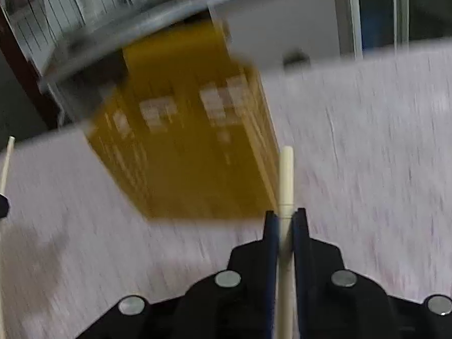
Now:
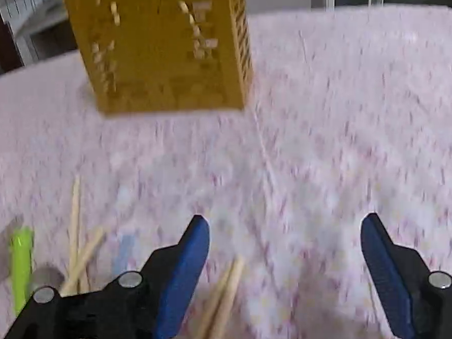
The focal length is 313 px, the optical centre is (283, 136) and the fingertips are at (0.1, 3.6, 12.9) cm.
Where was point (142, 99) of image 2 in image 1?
[180, 212]
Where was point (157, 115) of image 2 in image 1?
[198, 227]
